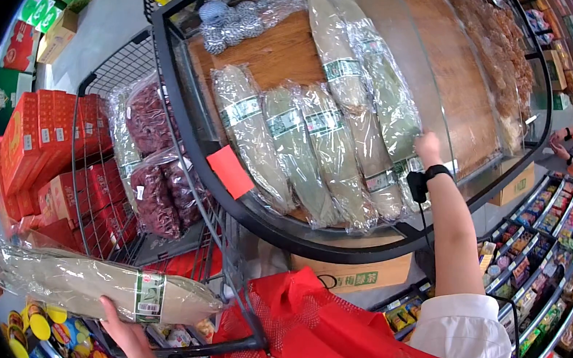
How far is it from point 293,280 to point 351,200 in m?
0.245

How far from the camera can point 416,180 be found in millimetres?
399

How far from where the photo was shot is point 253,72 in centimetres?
54.6

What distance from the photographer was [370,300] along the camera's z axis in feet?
4.527

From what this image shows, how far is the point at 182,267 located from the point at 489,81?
122.0 centimetres

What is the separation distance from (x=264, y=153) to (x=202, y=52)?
0.355 m

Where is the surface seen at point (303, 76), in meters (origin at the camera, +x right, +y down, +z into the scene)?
(0.039, -0.267, 0.540)

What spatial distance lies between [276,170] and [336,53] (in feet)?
1.135

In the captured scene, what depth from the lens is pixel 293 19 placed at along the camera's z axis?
527 mm

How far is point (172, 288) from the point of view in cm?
28.6

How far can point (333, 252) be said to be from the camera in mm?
443

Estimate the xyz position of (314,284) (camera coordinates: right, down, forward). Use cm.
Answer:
(5.8, 23.6, 46.1)

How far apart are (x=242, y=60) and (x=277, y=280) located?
0.579m

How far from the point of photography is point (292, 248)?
1.424 feet

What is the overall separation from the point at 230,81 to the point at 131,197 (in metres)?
0.560

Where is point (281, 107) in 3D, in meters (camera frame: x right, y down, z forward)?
(-0.014, -0.175, 0.529)

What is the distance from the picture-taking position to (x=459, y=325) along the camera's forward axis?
13.1 cm

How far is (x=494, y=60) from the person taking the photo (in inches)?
18.97
